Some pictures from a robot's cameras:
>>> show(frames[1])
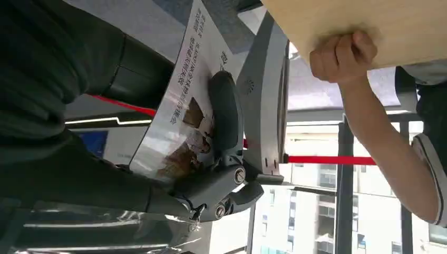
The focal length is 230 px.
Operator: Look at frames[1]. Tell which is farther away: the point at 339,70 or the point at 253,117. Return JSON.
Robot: {"estimate": "point at 253,117"}
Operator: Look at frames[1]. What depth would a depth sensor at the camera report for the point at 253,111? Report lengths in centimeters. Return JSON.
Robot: {"estimate_cm": 129}
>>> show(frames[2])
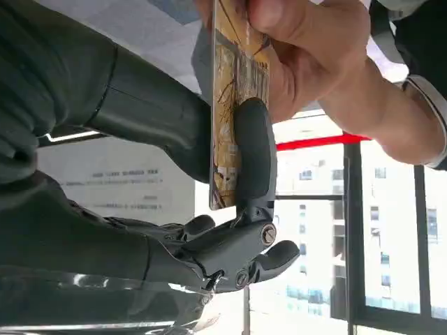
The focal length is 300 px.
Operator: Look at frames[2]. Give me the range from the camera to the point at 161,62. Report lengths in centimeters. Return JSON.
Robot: {"estimate_cm": 266}
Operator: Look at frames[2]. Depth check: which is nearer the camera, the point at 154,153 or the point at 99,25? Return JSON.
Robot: {"estimate": "point at 99,25"}
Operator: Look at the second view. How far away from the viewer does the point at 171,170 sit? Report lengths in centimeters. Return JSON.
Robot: {"estimate_cm": 324}
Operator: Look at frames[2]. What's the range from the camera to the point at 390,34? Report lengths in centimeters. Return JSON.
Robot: {"estimate_cm": 80}
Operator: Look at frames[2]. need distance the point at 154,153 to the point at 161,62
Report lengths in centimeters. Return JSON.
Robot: {"estimate_cm": 105}
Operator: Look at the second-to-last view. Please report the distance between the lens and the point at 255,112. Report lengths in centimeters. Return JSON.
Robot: {"estimate_cm": 128}
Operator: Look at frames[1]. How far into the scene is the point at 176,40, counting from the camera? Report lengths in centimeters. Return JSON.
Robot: {"estimate_cm": 197}
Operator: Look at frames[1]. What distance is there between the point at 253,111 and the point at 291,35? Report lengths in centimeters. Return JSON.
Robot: {"estimate_cm": 91}
